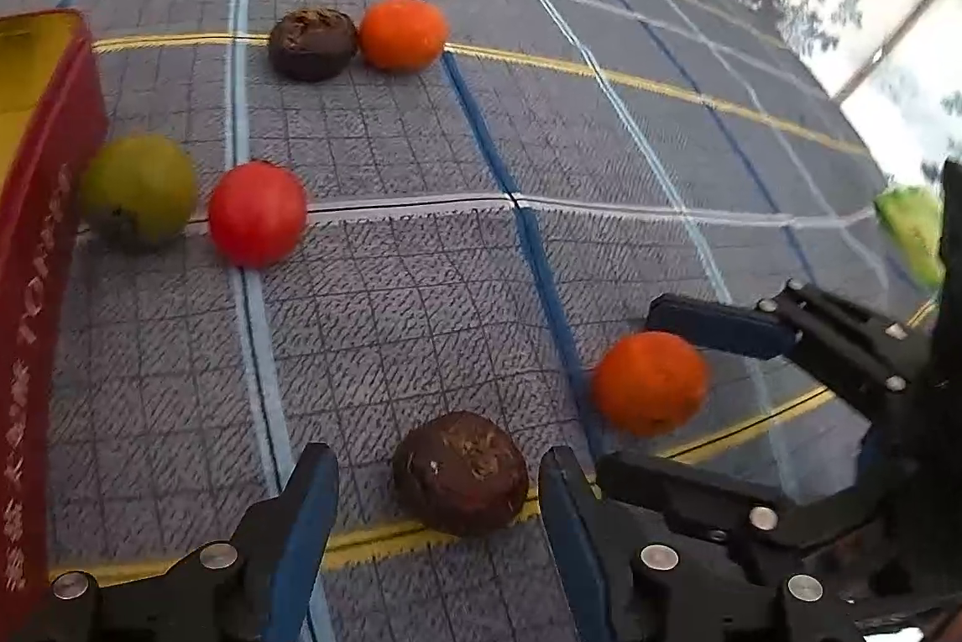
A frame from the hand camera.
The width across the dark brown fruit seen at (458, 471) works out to 3.2 cm.
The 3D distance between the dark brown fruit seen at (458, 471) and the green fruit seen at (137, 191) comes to 11.7 cm.
